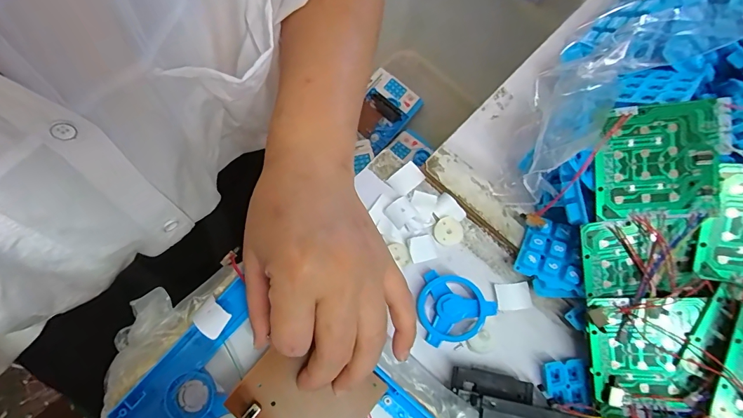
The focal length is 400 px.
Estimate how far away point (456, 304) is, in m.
0.286
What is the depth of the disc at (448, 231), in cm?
32.0
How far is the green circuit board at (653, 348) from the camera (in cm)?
26.1
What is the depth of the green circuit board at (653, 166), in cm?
25.2
